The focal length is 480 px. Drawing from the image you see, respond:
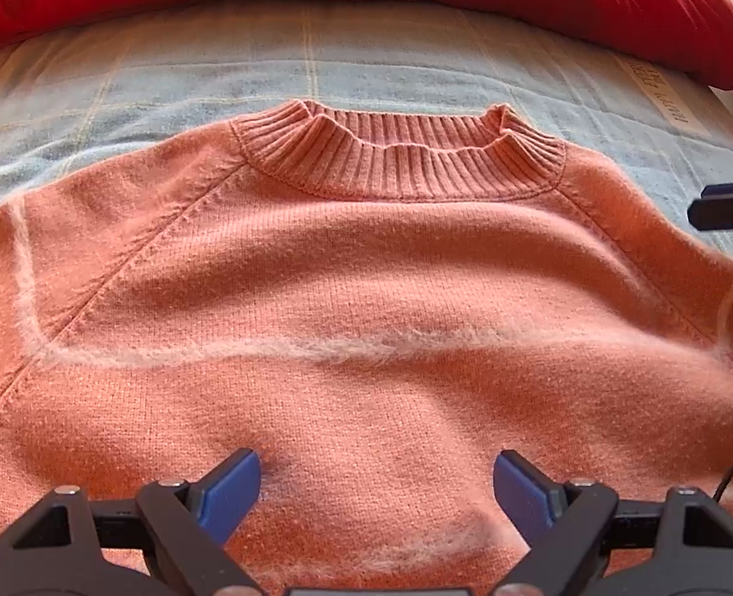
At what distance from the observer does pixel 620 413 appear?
0.195 m

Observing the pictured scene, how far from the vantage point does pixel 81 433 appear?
159 millimetres

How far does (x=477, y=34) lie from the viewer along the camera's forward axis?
1.368ft

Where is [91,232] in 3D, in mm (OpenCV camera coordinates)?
(-144, -37, 221)

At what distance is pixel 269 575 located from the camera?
14.2 cm

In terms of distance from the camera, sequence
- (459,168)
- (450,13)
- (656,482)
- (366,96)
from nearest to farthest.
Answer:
(656,482) → (459,168) → (366,96) → (450,13)

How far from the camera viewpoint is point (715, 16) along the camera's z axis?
44.5 centimetres

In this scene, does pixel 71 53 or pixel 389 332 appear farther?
pixel 71 53

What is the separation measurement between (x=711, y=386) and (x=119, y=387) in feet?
0.971

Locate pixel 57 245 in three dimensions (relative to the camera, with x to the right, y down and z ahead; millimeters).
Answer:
(-161, -31, 213)

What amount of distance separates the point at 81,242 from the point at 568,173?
283 millimetres

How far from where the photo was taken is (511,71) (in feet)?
1.254

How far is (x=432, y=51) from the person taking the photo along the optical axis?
0.374 metres

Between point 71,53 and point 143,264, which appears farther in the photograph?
point 71,53

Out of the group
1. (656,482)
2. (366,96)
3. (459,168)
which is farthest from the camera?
(366,96)

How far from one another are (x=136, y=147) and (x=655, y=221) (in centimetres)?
32.3

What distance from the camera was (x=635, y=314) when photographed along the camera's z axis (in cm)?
23.3

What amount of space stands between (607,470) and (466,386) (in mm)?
74

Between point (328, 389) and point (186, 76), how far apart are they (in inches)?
10.70

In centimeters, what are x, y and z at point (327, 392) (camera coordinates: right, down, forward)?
(-1.6, 3.7, 18.5)

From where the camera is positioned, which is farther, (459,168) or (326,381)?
(459,168)

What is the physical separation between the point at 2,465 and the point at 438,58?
1.331ft

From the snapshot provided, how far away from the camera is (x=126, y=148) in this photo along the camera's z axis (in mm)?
265
